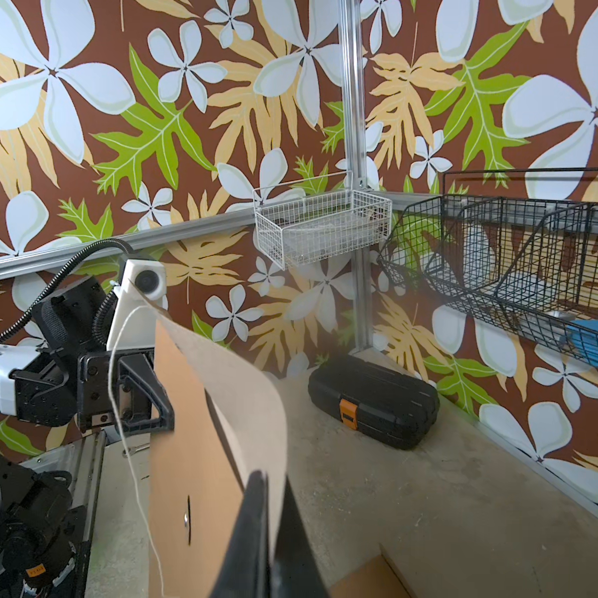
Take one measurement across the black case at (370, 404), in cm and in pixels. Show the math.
Real size ≈ 14.2 cm
Edges: (360, 431), (384, 368)
Apparent size = √((384 - 360)² + (431 - 368)²) = 67 px
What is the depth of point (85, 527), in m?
0.585
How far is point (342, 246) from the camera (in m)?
0.711
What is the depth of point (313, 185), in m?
0.820
